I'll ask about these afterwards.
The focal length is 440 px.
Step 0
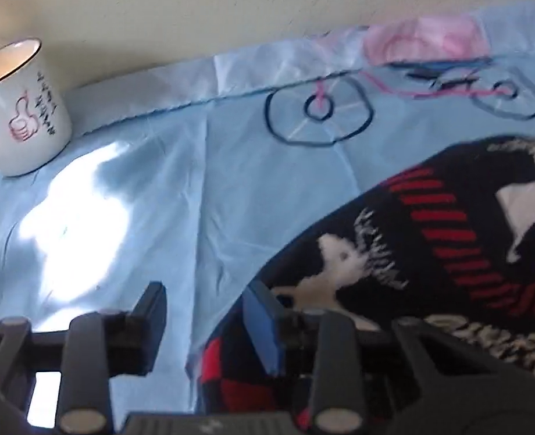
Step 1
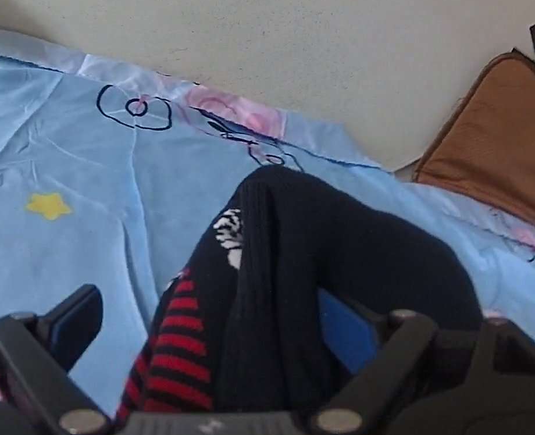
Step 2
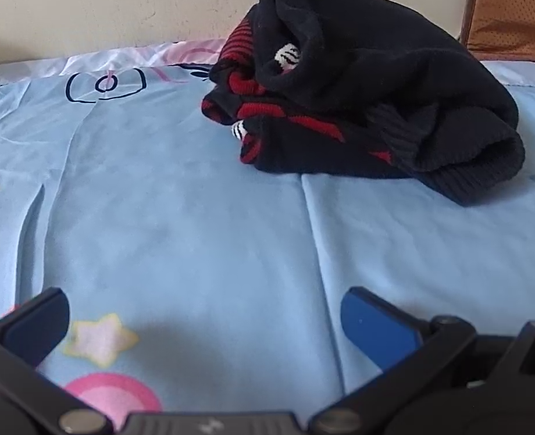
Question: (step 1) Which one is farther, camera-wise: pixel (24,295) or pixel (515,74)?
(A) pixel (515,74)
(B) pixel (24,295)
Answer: A

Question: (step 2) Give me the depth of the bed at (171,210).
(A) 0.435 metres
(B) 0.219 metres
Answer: B

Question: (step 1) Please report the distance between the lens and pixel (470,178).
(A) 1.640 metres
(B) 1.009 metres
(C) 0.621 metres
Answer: C

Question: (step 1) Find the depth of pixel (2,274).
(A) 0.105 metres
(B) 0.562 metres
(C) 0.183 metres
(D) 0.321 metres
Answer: C

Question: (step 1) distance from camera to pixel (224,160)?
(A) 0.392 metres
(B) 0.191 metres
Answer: A

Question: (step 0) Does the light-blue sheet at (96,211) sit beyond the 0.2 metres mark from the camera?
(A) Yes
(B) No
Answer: A

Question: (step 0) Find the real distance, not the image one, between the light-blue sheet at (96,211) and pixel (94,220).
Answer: 0.007 metres

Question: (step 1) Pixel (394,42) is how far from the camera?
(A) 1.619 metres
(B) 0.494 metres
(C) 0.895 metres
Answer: B

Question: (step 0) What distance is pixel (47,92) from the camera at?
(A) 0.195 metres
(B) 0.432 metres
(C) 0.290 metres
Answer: C

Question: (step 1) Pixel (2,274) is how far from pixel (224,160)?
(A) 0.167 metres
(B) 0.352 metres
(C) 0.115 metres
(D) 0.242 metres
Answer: D

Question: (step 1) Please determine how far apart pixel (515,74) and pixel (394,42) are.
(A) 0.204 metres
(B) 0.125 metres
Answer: A

